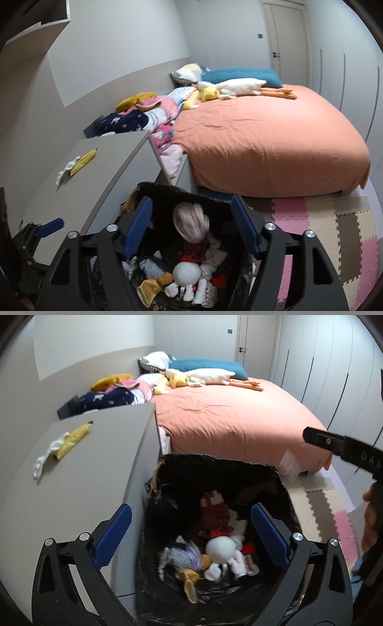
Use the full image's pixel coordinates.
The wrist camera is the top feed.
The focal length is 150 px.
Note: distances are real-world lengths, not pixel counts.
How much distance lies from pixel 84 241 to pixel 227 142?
85.2cm

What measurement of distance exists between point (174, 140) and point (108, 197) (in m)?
0.661

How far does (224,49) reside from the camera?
6.961 ft

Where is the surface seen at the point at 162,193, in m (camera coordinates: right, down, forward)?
(-0.079, 0.085, 0.377)

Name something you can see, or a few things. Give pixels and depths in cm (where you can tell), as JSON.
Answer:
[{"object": "grey dresser", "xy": [107, 163], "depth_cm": 40.0}, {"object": "orange bed", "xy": [263, 144], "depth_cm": 78.0}, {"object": "white round-headed doll", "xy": [187, 274], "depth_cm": 31.4}, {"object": "white goose plush", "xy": [239, 86], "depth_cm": 134.6}, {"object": "black-lined basket", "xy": [159, 193], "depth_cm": 38.0}, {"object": "blurred pink shell-shaped plush", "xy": [192, 222]}]

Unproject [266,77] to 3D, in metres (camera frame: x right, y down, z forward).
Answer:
(0.906, -1.016, 1.412)

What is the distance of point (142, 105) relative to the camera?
0.870 m

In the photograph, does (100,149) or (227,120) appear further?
(227,120)

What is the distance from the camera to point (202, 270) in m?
0.338

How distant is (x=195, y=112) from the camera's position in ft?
4.093

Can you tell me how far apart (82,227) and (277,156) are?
0.906 meters

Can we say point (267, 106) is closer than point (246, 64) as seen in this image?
Yes

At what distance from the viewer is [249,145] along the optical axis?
0.802m

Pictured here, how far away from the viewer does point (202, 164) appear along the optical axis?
2.943 feet

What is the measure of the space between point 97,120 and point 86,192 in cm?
61.9

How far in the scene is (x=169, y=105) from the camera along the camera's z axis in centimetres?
105.3

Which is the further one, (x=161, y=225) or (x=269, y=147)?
(x=269, y=147)

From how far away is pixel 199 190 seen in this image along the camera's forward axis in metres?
1.090
